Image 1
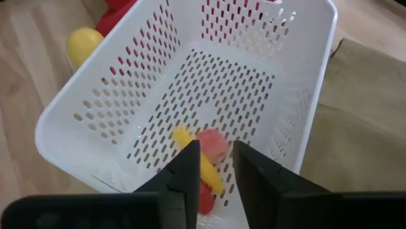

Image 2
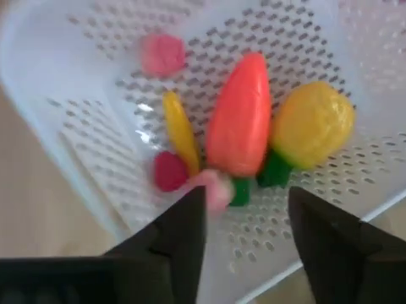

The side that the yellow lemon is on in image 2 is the right.
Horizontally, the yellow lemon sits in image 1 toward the left.
